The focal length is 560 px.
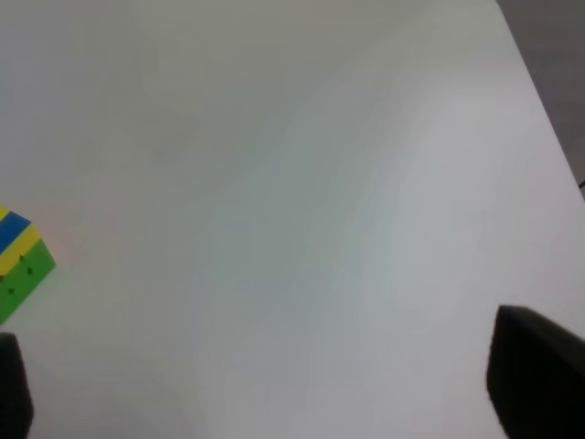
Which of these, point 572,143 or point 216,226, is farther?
point 572,143

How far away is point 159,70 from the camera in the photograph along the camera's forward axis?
545 mm

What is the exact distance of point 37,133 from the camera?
0.488 metres

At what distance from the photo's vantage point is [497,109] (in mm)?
553

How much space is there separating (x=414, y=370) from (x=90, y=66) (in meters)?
0.406

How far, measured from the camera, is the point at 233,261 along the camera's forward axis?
0.432m

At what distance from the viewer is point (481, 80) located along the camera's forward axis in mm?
575

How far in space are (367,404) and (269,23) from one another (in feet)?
1.352

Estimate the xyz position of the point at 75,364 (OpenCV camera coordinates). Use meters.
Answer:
(-0.148, 0.089, 0.378)

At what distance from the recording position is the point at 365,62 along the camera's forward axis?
22.72 inches

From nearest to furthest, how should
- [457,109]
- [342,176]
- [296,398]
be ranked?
[296,398] < [342,176] < [457,109]

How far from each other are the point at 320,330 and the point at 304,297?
2.8 centimetres

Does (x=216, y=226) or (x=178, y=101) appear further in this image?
(x=178, y=101)

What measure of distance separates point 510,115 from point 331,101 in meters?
0.175

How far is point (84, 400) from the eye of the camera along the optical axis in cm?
36.5

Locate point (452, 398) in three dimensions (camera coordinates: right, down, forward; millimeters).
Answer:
(105, 114, 384)

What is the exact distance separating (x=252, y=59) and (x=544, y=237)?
1.054ft

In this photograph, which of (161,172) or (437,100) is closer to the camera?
(161,172)

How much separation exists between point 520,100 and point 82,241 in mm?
431

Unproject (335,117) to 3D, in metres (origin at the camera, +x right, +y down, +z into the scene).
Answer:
(0.036, -0.107, 0.529)

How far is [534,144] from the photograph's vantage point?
0.529m

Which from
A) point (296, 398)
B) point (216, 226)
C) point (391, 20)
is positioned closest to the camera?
point (296, 398)

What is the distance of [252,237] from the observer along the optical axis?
44.6 centimetres
